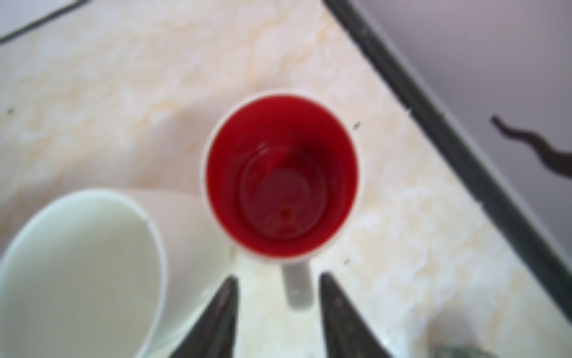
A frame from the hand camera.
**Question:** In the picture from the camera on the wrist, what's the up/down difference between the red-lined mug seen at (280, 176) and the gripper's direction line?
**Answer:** up: 0.7 cm

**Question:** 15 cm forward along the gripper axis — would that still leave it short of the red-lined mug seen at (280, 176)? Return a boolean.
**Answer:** false

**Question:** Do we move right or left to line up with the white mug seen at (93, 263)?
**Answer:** left

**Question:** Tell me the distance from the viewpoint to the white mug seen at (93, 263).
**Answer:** 12.5 cm

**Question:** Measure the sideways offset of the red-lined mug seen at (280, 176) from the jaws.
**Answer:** right: 0.5 cm

